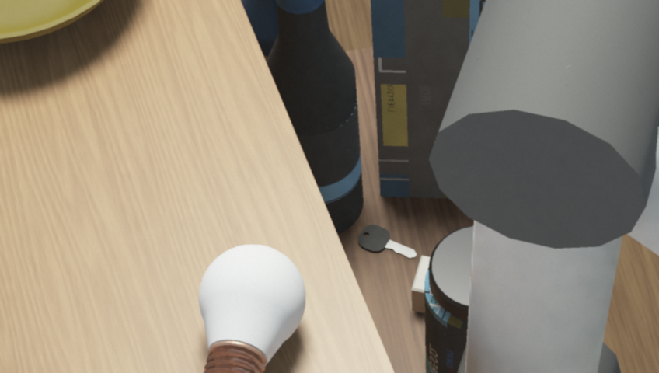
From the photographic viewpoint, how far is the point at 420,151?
45.72 inches

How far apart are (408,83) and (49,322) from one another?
385 mm

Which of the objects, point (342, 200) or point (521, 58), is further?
point (342, 200)

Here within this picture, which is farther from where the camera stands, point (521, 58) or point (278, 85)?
point (278, 85)

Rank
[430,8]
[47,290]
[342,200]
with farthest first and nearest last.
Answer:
[342,200] → [430,8] → [47,290]

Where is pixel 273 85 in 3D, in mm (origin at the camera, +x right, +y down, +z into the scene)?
(-28, -50, 862)

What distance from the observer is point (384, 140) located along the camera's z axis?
1.154 meters

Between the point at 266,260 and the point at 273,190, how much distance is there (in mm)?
84

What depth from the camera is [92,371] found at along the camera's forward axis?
771mm

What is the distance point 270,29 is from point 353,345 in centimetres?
41.0

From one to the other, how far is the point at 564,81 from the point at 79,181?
0.986 feet

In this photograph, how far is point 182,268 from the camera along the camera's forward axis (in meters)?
0.801

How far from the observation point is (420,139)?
1150 mm

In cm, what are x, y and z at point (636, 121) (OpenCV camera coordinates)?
(11.1, -2.3, 62.3)

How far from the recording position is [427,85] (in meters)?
1.104

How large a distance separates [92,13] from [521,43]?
331mm

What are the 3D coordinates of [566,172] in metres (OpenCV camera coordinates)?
(0.087, -0.005, 0.629)

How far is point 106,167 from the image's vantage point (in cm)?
83.8

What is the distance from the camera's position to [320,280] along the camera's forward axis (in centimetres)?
79.3

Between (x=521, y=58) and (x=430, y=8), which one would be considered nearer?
(x=521, y=58)

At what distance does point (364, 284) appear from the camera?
3.822 feet

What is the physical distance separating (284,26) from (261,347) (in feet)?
1.137

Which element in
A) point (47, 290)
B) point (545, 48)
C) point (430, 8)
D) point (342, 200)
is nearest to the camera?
point (545, 48)
